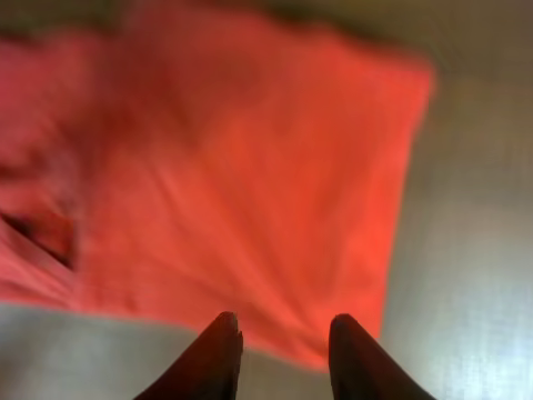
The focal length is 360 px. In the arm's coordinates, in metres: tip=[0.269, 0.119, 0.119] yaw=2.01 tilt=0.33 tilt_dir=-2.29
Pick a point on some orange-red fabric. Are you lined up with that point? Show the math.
Orange-red fabric: pixel (223, 120)
Where the gripper would land: (310, 237)
Offset right in the image ≈ -0.049 m
Offset up in the image ≈ 0.064 m
Image right, in the arm's axes = (cos(yaw), sin(yaw)) = (cos(2.01), sin(2.01)) = (-0.425, 0.905)
Image up, in the arm's axes = (-sin(yaw), cos(yaw)) = (-0.905, -0.425)
Move = offset right × image right + offset up × image up = -0.049 × (-0.425, 0.905) + 0.064 × (-0.905, -0.425) = (-0.037, -0.072) m
Target = tip + move = (0.269, 0.119) + (-0.037, -0.072) = (0.232, 0.047) m
Distance to move = √((-0.037)² + (-0.072)²) = 0.081 m
Lined up (within 0.02 m)? 0.081 ≥ 0.02, so no
